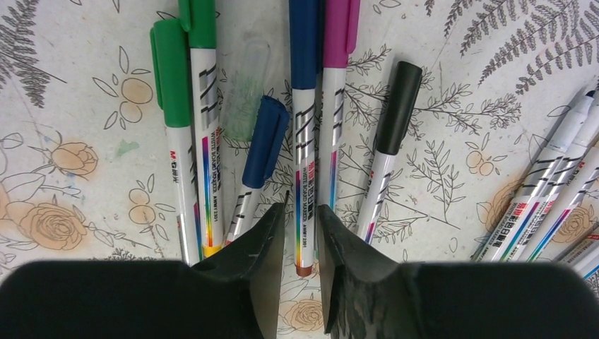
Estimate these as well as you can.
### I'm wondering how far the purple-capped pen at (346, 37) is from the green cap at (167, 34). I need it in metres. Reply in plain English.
The distance from the green cap at (167, 34) to the purple-capped pen at (346, 37) is 0.070 m.

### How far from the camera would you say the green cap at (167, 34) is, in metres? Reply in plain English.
From where the picture was taken, the green cap at (167, 34) is about 0.116 m away.

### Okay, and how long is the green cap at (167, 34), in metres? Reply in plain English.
The longest side of the green cap at (167, 34) is approximately 0.041 m.

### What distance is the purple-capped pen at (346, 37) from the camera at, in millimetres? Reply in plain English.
The camera sees the purple-capped pen at (346, 37) at a depth of 123 mm.

